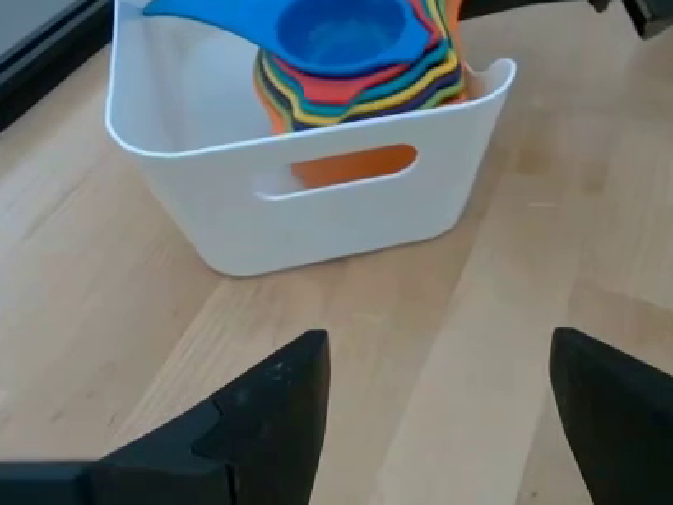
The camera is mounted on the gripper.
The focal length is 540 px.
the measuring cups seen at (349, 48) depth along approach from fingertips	5.0 inches
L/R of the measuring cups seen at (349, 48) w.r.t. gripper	left
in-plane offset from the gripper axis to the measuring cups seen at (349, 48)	left 1.0 inches, up 2.5 inches
